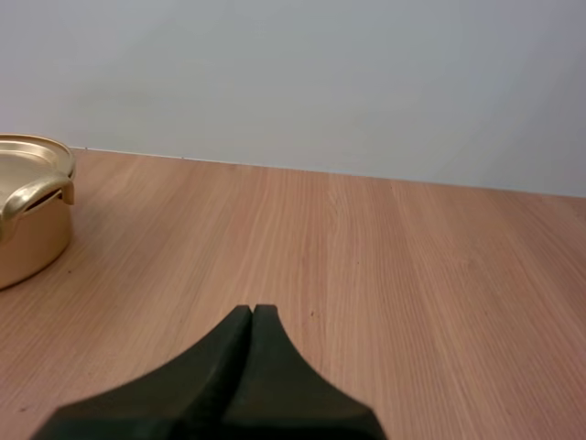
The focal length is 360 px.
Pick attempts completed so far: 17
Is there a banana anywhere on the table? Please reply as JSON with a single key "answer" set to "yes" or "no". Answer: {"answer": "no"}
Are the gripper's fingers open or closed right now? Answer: Closed
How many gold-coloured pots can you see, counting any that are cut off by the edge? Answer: Just one
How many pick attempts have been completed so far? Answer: So far, 17 pick attempts have been completed.
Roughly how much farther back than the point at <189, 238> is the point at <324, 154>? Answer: 12.3 centimetres
